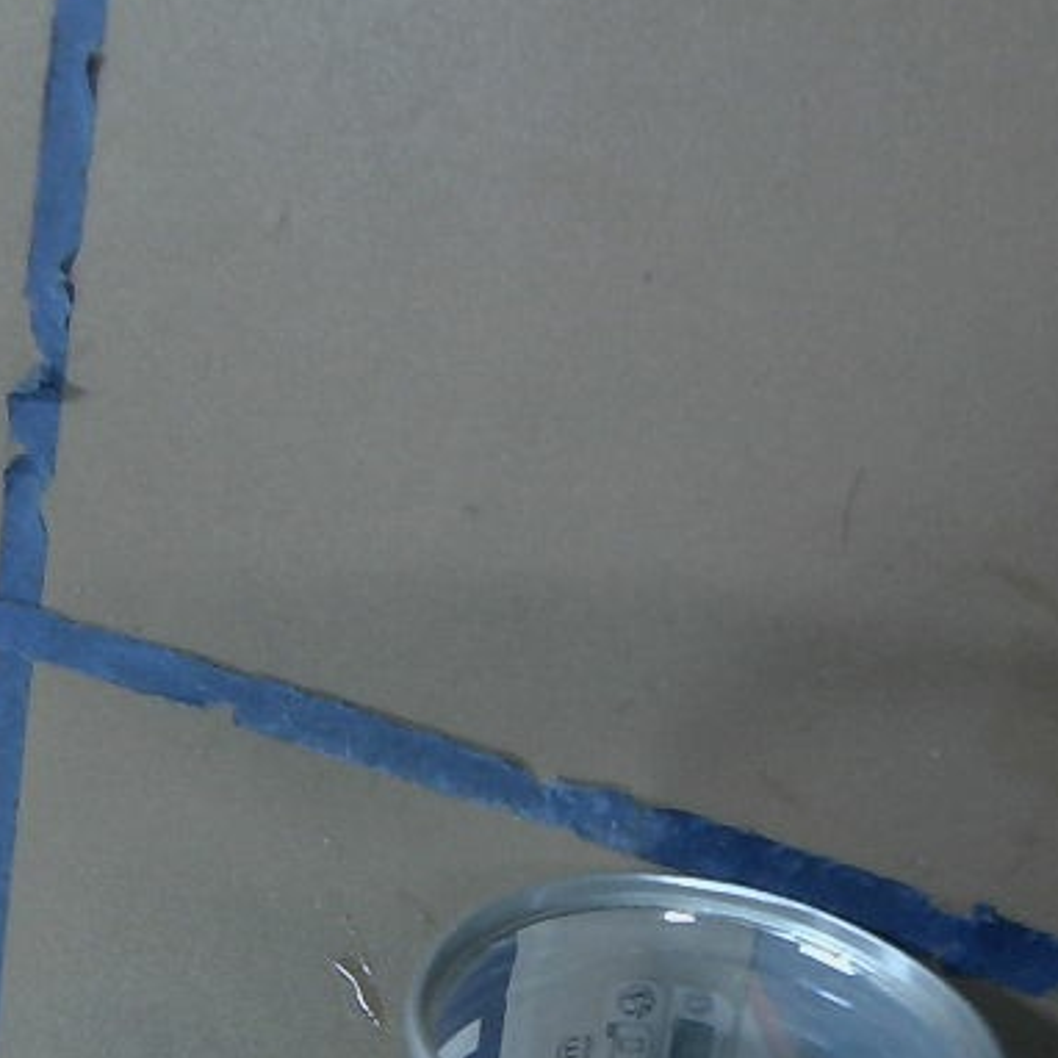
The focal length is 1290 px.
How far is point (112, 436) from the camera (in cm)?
21.8
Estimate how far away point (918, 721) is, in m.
0.187
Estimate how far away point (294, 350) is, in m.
0.206
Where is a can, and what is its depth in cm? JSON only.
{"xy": [624, 1031], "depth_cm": 17.7}
